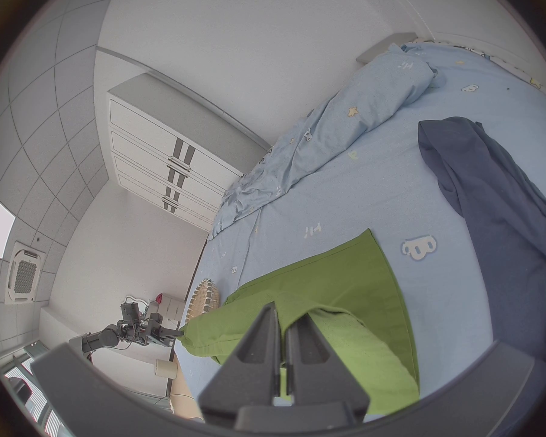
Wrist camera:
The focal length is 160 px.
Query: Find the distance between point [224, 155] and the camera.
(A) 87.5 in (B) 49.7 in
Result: B
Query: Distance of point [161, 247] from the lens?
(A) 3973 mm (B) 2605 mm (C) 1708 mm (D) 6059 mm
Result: B
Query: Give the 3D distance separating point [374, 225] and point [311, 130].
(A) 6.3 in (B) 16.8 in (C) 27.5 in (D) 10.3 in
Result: B
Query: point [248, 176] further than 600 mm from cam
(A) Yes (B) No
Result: A
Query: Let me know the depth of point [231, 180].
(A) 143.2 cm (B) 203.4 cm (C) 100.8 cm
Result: A
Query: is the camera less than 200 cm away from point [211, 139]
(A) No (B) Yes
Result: B
